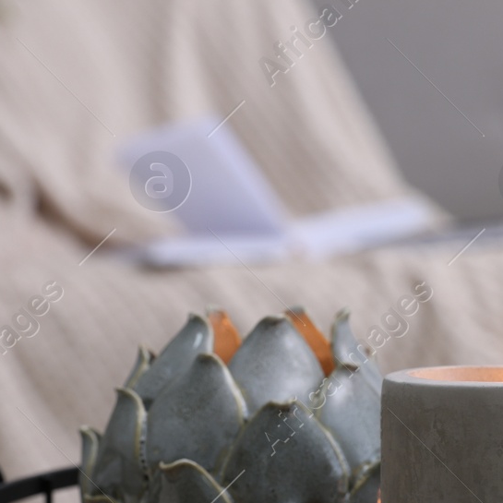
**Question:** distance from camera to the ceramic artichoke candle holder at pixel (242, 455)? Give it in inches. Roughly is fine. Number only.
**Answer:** 23

